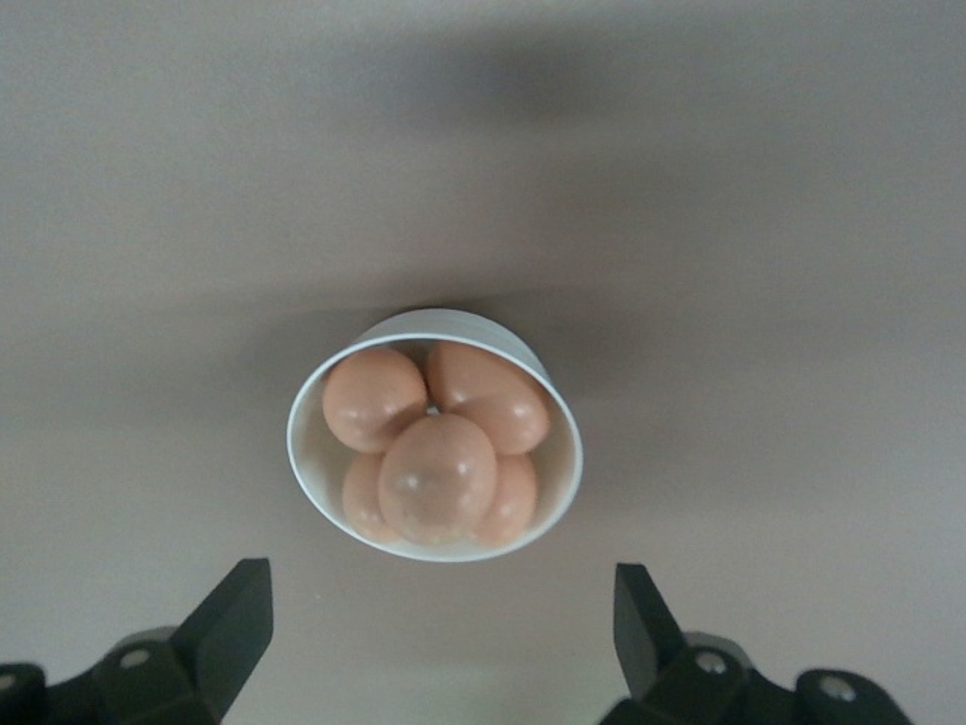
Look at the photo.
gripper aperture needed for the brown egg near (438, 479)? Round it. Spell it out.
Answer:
Four centimetres.
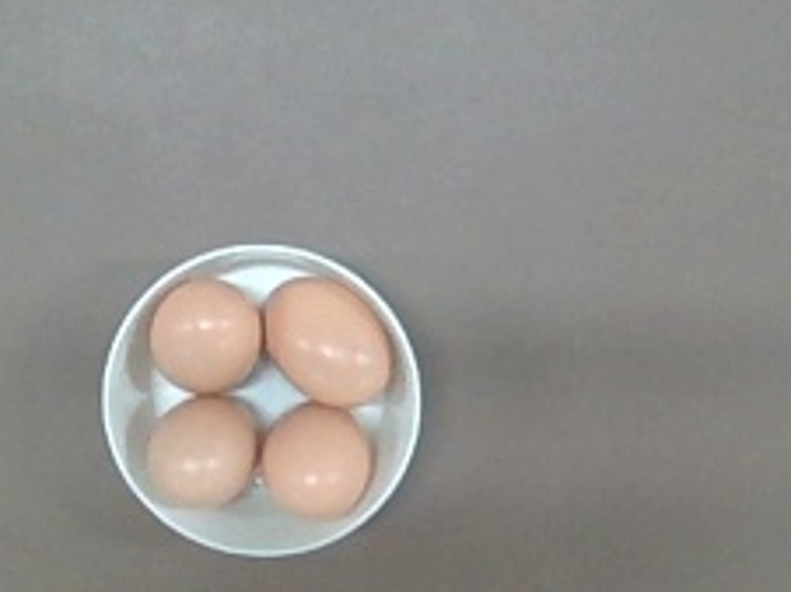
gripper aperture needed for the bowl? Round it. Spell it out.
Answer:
Twelve centimetres.
